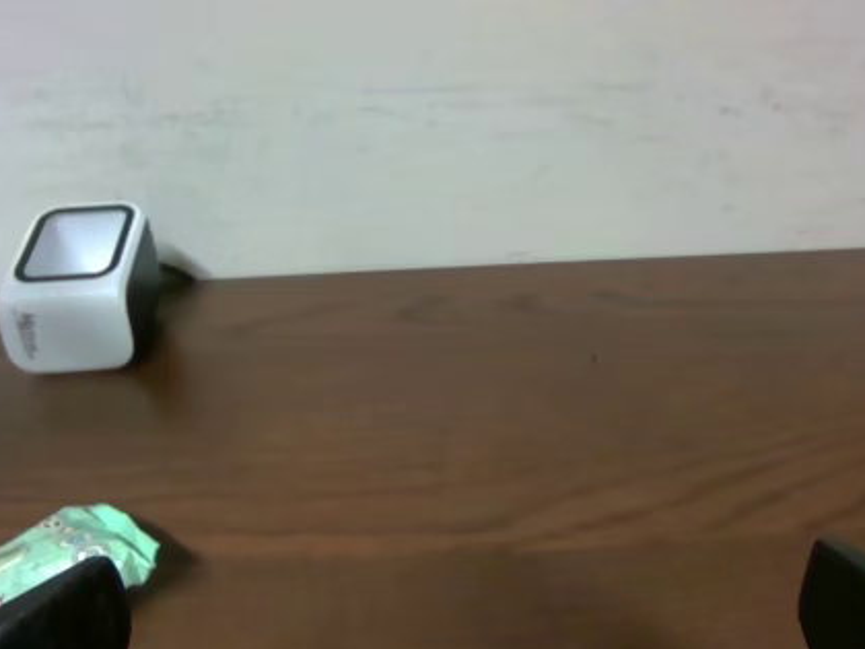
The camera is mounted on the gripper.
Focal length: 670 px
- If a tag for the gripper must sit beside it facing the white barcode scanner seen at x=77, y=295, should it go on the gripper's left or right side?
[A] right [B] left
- B
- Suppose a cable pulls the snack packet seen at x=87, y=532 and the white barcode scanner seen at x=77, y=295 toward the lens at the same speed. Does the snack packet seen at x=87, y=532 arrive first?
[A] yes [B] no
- A
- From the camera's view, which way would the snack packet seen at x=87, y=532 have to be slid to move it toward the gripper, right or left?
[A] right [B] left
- A
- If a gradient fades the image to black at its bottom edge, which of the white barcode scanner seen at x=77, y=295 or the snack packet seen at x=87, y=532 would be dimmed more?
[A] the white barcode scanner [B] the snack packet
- B
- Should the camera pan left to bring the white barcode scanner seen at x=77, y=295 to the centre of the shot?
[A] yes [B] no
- A
